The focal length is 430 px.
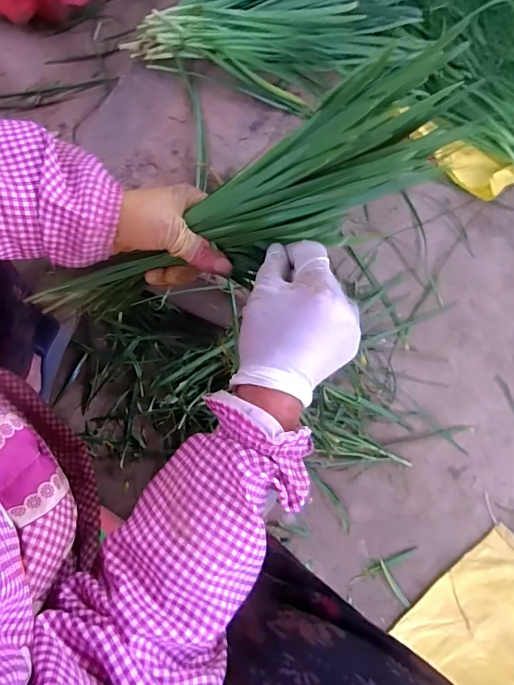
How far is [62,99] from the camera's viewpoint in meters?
0.72

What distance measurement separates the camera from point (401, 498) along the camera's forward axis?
723 millimetres

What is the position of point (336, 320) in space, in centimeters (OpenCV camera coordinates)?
(4.4, -1.7, 28.9)

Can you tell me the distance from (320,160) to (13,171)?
21.3 cm

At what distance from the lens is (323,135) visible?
0.26 metres

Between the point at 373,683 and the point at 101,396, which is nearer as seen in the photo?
the point at 373,683

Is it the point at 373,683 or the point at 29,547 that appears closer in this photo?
the point at 29,547

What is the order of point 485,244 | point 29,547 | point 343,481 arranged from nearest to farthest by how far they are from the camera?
point 29,547 < point 343,481 < point 485,244

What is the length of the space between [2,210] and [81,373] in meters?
0.41

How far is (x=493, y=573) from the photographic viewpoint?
0.73m

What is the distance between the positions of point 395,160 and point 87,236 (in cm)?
21.1

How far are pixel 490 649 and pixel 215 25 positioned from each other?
0.92 metres

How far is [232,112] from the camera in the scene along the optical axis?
551mm

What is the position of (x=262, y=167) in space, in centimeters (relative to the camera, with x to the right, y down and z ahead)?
(-0.1, -11.8, 28.2)

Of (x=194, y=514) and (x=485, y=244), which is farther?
(x=485, y=244)

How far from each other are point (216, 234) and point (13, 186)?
15.2cm

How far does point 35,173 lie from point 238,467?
0.25 meters

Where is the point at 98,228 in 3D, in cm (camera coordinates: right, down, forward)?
(-12.1, -8.6, 29.6)

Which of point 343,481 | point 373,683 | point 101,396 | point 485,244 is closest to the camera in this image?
point 373,683

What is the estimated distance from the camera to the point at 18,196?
270mm

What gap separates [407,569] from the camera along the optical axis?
2.316 feet

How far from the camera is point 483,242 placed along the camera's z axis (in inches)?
32.44

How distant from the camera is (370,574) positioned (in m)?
0.69
